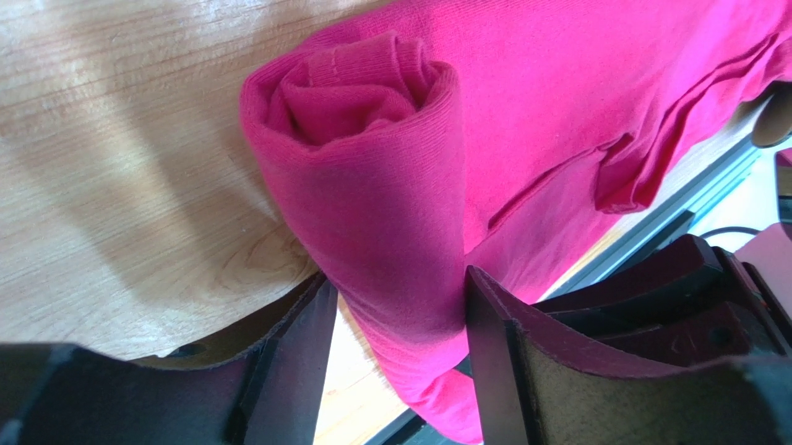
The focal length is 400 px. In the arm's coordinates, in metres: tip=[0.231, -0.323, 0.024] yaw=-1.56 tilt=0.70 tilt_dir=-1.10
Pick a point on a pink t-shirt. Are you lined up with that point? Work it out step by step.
Pink t-shirt: at (390, 214)
Going straight down, the gripper lands at: (399, 277)
Offset right in the picture ~ -0.019 m
Offset up in the picture ~ 0.044 m
Picture right, in the arm's axes = (cos(yaw), sin(yaw)) = (cos(-1.56), sin(-1.56)) = (0.011, -1.000)
Picture up, in the arm's axes = (-sin(yaw), cos(yaw)) = (1.000, 0.011)
Move = offset right * picture right + offset up * picture up = -0.019 * (0.011, -1.000) + 0.044 * (1.000, 0.011) = (0.044, 0.019) m
New position = tip + move = (0.231, -0.323) + (0.044, 0.019) = (0.275, -0.304) m
Length of the move = sqrt(0.044**2 + 0.019**2) = 0.048 m
Lined up (within 0.02 m)? 0.048 >= 0.02, so no
